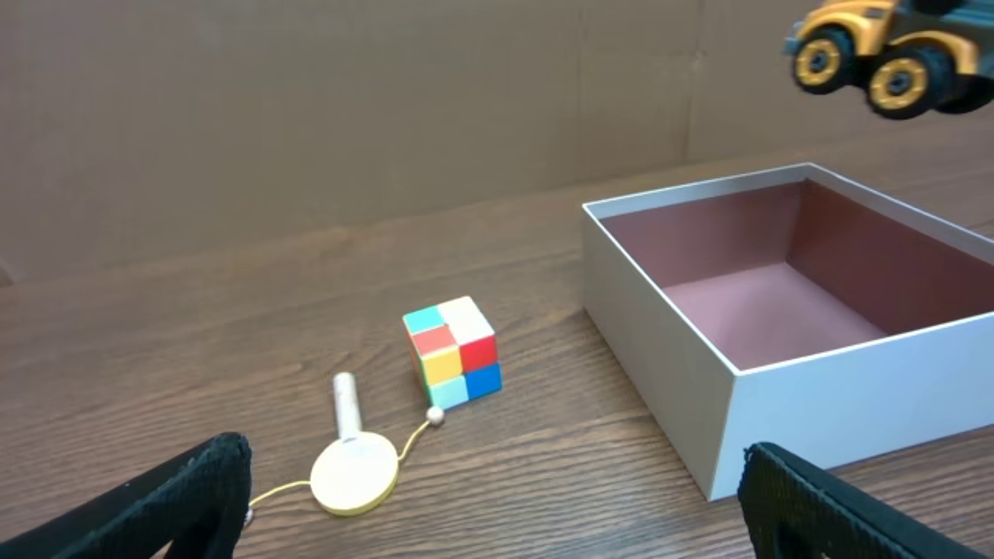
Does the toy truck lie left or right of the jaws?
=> right
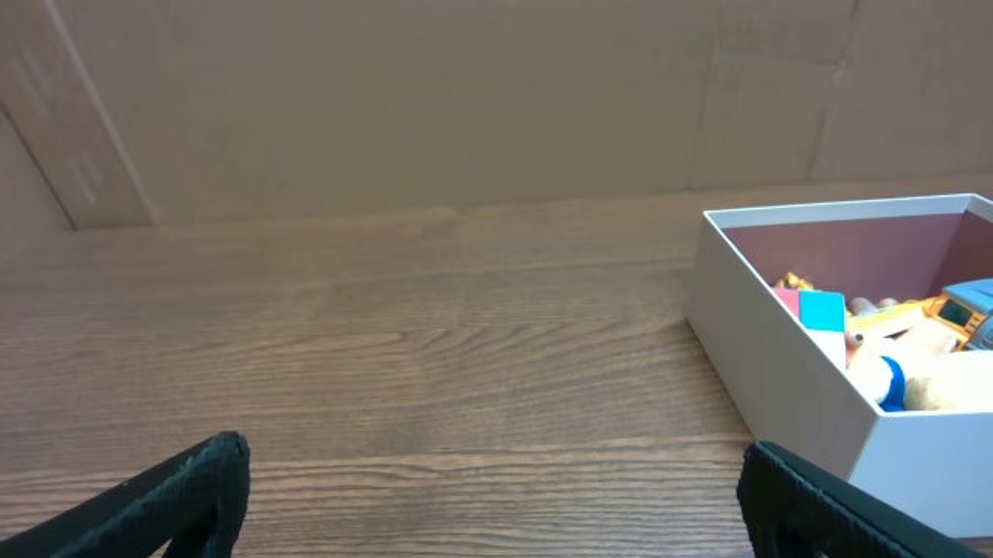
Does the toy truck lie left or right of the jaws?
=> right
